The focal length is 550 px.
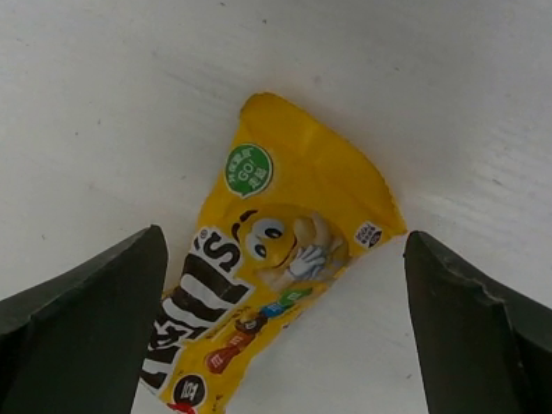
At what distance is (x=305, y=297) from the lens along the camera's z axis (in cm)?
18.6

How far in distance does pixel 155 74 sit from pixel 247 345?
101 mm

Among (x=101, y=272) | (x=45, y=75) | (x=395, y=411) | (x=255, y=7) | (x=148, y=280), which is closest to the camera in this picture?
(x=101, y=272)

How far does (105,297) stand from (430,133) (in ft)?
0.362

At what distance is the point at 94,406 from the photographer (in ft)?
0.338

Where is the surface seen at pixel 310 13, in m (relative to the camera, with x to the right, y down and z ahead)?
(0.010, -0.058, 0.161)

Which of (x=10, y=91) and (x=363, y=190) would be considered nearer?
(x=363, y=190)

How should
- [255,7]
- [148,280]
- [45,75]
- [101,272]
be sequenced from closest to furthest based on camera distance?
[101,272] → [148,280] → [255,7] → [45,75]

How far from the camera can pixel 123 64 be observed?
181 mm

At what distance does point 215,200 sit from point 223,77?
0.040 meters

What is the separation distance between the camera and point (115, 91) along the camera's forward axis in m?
0.186

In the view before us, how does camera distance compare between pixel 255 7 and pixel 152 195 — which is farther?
pixel 152 195

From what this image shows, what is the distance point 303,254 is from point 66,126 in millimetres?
97

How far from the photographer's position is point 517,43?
0.499 feet

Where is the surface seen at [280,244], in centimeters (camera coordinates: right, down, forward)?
(0.2, 1.2, 17.2)

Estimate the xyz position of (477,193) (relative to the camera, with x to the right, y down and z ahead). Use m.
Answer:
(0.066, -0.005, 0.175)

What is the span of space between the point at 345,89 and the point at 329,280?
0.205 feet

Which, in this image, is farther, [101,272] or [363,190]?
[363,190]

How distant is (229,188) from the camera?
0.172m

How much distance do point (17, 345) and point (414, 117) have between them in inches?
5.10

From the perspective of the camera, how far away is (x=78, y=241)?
219 mm

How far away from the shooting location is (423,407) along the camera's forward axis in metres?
0.221

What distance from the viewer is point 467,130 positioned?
6.56 inches
